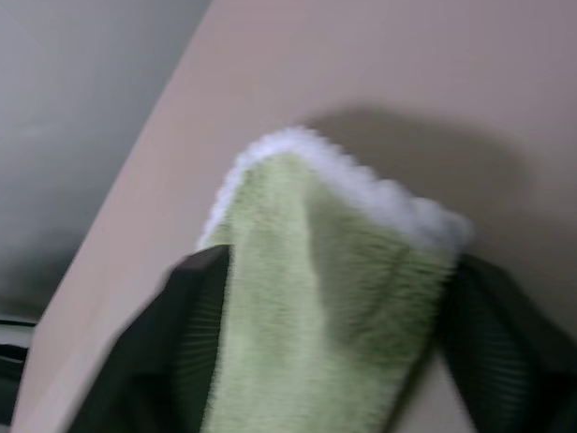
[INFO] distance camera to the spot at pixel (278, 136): 0.148m
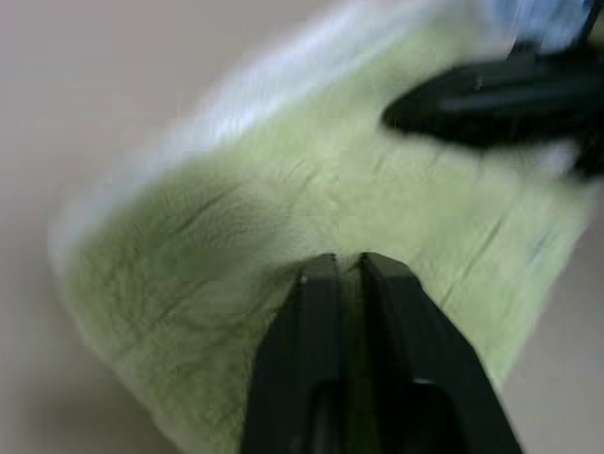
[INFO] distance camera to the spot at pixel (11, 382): 0.086m
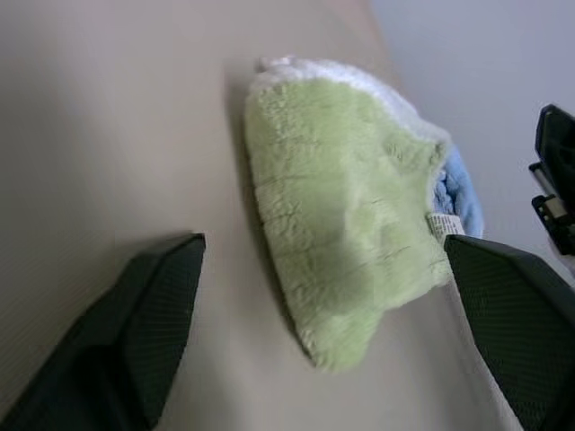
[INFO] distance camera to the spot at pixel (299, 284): 0.121m
